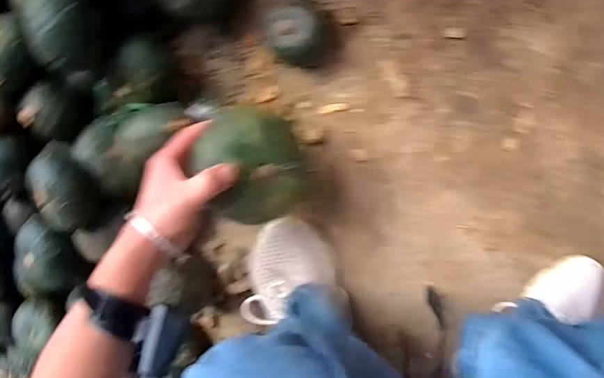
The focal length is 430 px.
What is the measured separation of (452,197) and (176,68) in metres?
0.366

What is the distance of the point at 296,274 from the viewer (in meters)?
0.514

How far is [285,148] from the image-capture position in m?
0.374

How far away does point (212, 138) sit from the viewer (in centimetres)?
36.7

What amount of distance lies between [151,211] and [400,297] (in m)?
0.338

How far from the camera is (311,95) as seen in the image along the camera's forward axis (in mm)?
488

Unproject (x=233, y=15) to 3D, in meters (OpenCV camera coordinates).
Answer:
(-0.088, -0.202, 0.479)

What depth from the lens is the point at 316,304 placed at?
0.475m

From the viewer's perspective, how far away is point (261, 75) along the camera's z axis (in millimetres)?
491

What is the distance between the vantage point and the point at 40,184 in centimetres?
43.4

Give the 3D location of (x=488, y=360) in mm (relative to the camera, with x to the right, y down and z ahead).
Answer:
(102, 106, 221)

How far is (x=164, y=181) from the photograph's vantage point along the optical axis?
0.367m

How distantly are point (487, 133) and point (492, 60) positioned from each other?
85mm

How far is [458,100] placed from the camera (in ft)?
1.488

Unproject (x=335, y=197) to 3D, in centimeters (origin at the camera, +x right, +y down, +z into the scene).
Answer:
(4.0, 1.1, 51.7)
